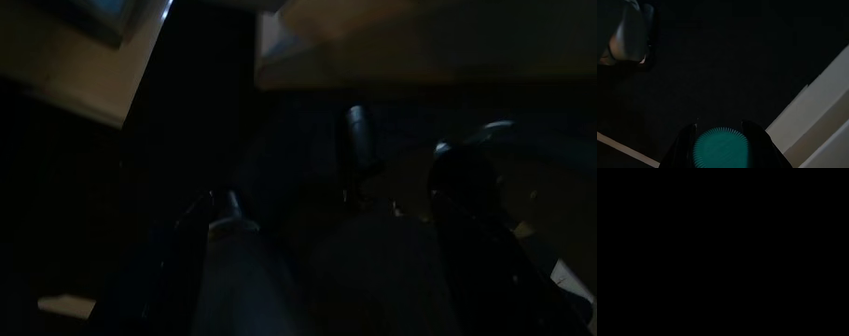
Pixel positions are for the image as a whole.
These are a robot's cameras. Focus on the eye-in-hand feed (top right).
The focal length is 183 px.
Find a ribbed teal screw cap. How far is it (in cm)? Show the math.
Pixel: (721, 158)
Edge pixels: (694, 162), (750, 162)
Size in pixels = 750 − 694 = 56 px
Actual size ≈ 2.5 cm
Distance from the camera = focal length × actual size / size in pixels = 183 × 2.5 / 56 = 8.2 cm
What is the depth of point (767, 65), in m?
0.563
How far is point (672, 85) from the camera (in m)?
0.566
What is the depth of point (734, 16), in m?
0.512
